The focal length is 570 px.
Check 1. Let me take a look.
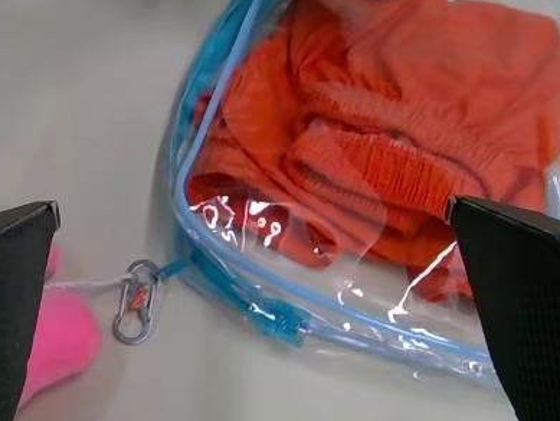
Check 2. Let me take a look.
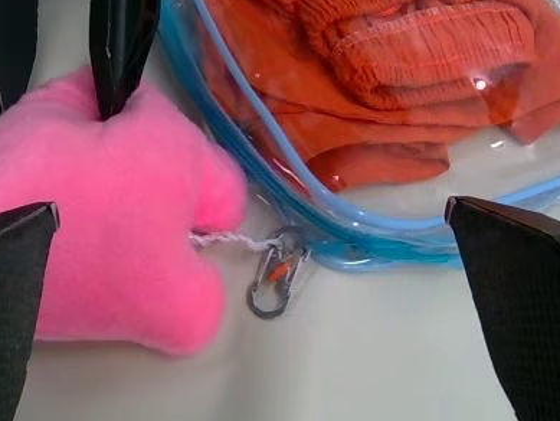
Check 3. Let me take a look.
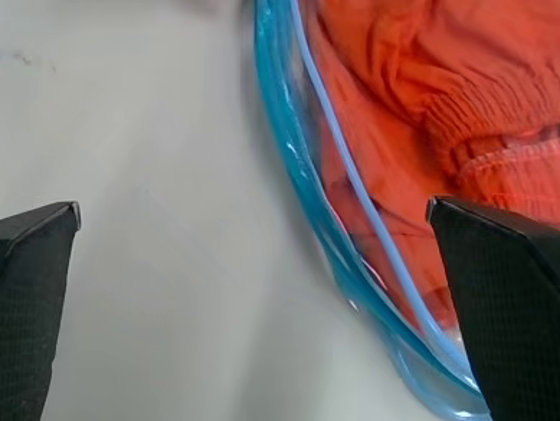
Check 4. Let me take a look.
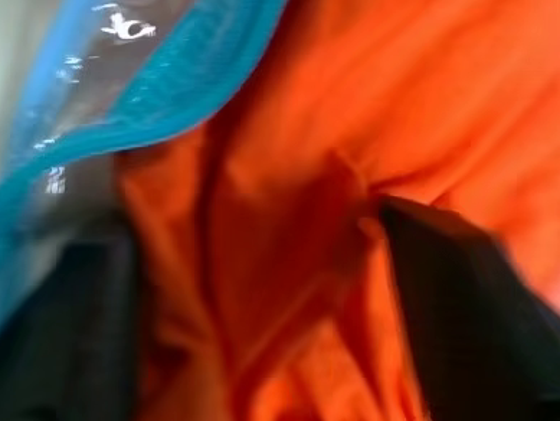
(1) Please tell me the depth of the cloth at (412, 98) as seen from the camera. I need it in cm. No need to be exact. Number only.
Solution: 11
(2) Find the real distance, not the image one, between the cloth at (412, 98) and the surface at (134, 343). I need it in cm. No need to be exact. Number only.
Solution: 7
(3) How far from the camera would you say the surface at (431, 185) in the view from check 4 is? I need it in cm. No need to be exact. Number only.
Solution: 11
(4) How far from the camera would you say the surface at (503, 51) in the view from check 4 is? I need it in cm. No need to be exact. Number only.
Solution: 12
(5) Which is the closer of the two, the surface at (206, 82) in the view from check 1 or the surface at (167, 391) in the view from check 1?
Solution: surface at (167, 391) in the view from check 1
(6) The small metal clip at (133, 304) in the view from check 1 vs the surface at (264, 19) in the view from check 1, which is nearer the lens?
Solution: small metal clip at (133, 304) in the view from check 1
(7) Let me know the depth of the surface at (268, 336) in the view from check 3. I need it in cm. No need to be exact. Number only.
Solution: 21
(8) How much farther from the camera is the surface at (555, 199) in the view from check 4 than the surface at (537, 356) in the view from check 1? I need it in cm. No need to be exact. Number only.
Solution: 6
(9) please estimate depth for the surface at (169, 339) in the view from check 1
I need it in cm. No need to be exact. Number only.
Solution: 23
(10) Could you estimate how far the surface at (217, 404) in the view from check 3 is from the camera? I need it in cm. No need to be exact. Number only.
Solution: 20
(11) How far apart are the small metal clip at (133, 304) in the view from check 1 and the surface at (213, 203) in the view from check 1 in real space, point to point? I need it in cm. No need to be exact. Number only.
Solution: 5
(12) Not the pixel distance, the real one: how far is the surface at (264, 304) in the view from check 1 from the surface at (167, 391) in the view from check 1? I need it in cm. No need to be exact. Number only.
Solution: 5
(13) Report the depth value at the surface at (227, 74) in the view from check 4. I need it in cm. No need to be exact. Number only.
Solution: 9
